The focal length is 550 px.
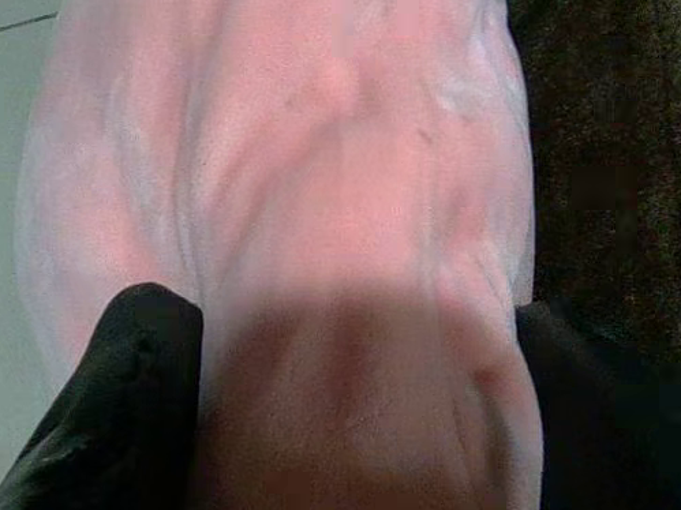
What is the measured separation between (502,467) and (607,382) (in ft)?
0.058

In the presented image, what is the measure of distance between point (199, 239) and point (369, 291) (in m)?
0.030

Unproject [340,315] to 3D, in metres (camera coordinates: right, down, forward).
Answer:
(0.000, 0.008, 0.072)

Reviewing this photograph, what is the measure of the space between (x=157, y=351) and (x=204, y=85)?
0.156ft

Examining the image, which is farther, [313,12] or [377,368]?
[313,12]

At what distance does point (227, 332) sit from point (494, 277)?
1.55 inches

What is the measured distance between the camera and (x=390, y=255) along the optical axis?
0.075m

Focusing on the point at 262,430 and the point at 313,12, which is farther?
the point at 313,12

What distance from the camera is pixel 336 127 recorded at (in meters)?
0.082

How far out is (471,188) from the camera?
0.086 metres

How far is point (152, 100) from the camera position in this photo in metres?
0.111

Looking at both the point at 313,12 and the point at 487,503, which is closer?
the point at 487,503

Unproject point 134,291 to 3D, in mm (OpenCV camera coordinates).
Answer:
(-32, 6, 85)

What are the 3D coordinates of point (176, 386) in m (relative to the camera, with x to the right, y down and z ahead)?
(-0.021, 0.017, 0.070)

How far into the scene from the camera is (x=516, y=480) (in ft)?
0.232

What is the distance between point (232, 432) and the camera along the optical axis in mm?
68

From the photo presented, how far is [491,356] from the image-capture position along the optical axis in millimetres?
77

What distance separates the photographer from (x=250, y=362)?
0.072m

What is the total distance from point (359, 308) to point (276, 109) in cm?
3.4

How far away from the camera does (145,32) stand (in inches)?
4.55
